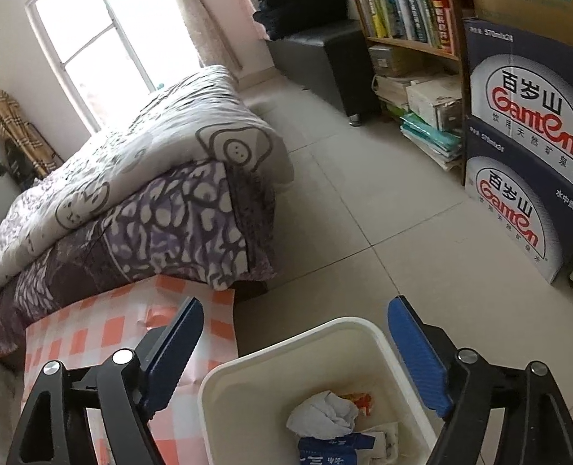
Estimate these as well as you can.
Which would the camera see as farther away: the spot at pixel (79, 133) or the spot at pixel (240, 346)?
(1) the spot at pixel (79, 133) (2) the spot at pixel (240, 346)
1
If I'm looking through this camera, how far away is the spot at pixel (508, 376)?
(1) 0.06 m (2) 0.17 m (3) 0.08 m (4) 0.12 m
1
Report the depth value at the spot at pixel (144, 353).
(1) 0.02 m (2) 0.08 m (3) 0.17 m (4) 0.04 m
2
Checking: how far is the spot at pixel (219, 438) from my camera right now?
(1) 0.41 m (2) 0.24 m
2
